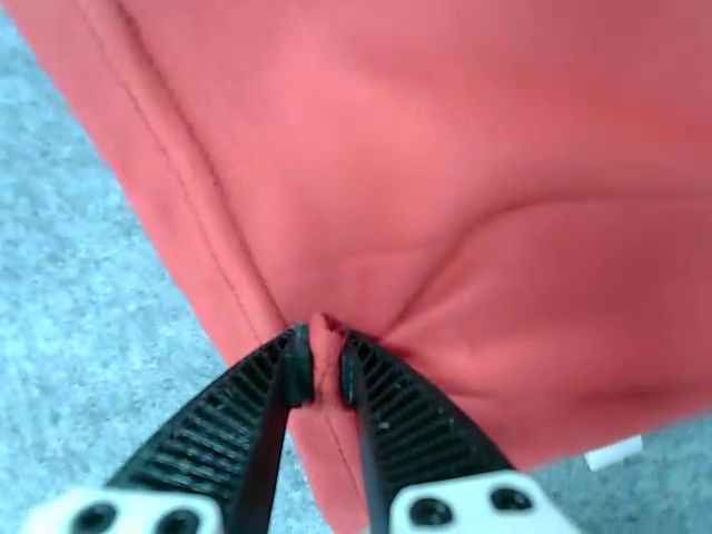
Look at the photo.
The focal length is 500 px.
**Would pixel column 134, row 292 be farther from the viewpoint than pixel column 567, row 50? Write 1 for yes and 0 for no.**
1

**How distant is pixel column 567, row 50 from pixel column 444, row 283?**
2.1 inches

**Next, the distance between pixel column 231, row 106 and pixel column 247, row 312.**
1.8 inches

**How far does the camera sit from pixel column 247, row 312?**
4.7 inches

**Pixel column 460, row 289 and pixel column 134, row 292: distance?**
3.1 inches

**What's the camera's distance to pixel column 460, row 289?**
4.6 inches

